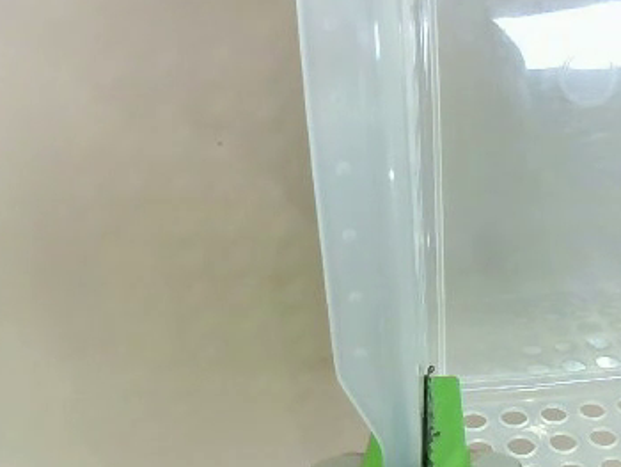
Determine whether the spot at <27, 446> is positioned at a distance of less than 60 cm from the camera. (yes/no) yes
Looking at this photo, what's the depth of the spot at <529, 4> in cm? 15.2
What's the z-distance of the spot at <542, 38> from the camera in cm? 15.5
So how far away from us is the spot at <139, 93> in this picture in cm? 18.3
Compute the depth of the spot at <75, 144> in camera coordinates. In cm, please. 19.3
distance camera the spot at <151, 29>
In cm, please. 17.4
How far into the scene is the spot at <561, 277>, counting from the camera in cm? 18.7
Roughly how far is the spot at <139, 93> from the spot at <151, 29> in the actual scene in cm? 1.9
